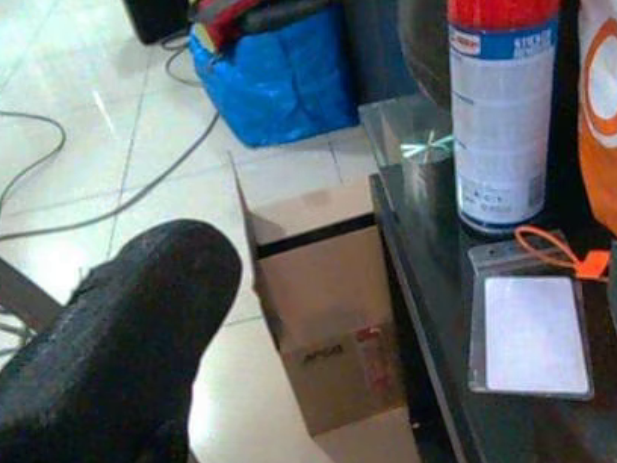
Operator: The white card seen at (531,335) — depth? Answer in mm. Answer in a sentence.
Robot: The white card seen at (531,335) lies at roughly 332 millimeters from the camera.
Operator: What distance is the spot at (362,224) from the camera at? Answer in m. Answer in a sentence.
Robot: The camera is separated from the spot at (362,224) by 0.932 meters.
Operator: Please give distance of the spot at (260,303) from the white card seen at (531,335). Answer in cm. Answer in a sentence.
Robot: The distance separating the spot at (260,303) and the white card seen at (531,335) is roughly 49.8 centimeters.
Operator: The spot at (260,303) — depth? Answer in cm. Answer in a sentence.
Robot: The spot at (260,303) appears at a camera distance of 79.5 centimeters.
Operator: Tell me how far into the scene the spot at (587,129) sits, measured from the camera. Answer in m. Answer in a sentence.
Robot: From the viewpoint of this photo, the spot at (587,129) is 0.323 meters away.
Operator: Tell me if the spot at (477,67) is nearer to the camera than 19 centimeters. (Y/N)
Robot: N
